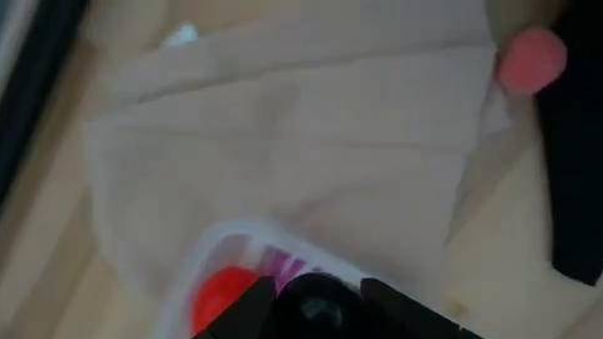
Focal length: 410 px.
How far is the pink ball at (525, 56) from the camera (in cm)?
23.2
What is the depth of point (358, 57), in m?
0.235
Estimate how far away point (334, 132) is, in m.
0.248
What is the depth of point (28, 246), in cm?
27.7
